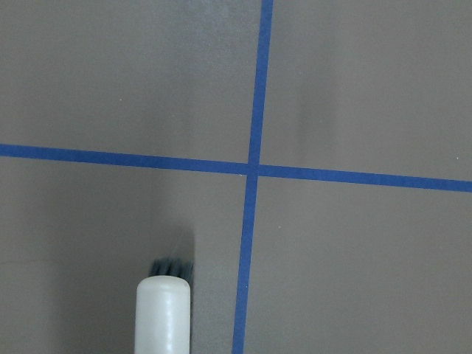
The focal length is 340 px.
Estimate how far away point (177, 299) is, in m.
0.240
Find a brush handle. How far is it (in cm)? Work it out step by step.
Location: (163, 295)
Endpoints: (136, 314), (189, 314)
Span in pixels = 189 - 136 = 53 px
Real span ≈ 3.7 cm
Depth = focal length × real span / span in pixels = 340 × 3.7 / 53 = 23.7 cm
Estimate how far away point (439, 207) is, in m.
0.309
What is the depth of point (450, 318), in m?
0.313
